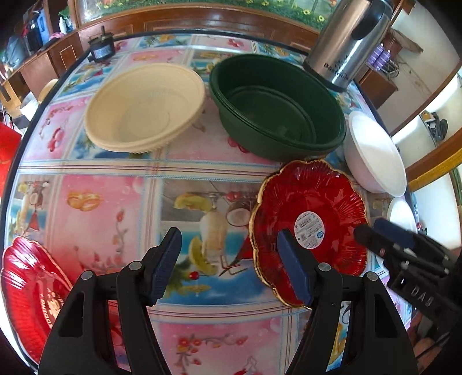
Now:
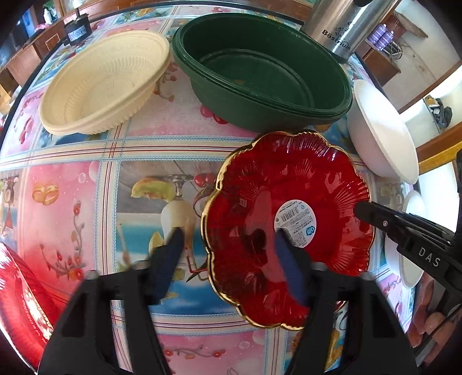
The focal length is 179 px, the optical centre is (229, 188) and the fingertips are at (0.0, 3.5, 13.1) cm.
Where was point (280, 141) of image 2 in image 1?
[299, 168]
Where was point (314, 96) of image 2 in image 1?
[315, 129]
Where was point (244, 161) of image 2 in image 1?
[275, 184]
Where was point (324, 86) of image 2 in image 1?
[325, 120]
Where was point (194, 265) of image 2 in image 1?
[226, 262]
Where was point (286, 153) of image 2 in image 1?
[302, 177]
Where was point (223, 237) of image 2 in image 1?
[262, 240]
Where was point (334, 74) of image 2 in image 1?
[333, 111]
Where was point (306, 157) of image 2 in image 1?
[316, 179]
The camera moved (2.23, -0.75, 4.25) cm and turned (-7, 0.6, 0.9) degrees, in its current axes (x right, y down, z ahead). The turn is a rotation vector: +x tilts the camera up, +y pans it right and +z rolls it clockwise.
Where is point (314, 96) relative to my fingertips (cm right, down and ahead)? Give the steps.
Match in image 1: (315, 129)
Lens distortion: too large to triangulate
Estimated depth ≈ 17.5 cm
Right of the camera ≈ 10.1 cm
Down from the camera ≈ -11.0 cm
Offset = (right, down, depth) - fingertips = (10.1, -11.0, 17.5) - (0.0, 3.5, 13.1) = (10.1, -14.5, 4.4) cm
Is that point where the fingertips would close? no
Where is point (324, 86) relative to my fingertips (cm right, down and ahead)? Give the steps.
Match in image 1: (325, 120)
Lens distortion: too large to triangulate
Estimated depth ≈ 15.6 cm
Right of the camera ≈ 10.9 cm
Down from the camera ≈ -11.6 cm
Offset = (right, down, depth) - fingertips = (10.9, -11.6, 15.6) - (0.0, 3.5, 13.1) = (10.9, -15.1, 2.5) cm
Is that point where the fingertips would close? no
